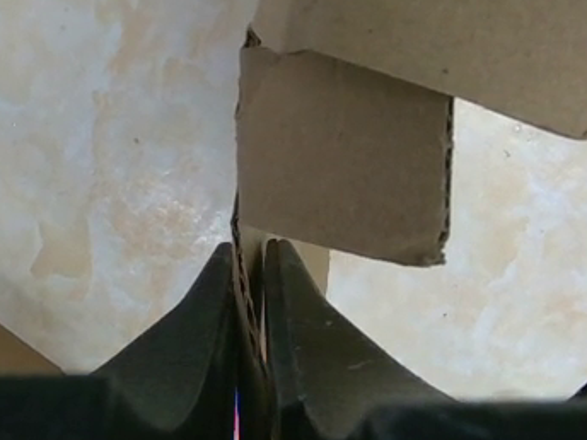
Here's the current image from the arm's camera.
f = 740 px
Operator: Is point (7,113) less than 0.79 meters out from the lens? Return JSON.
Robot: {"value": true}
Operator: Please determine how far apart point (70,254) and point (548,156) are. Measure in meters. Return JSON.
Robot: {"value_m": 0.226}
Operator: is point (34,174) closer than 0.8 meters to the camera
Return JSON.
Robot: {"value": true}
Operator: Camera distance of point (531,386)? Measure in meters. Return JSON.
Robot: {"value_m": 0.373}
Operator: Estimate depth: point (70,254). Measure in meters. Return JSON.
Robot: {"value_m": 0.354}
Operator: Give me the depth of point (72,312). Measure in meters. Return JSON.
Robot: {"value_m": 0.367}
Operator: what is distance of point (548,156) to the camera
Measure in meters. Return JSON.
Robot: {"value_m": 0.327}
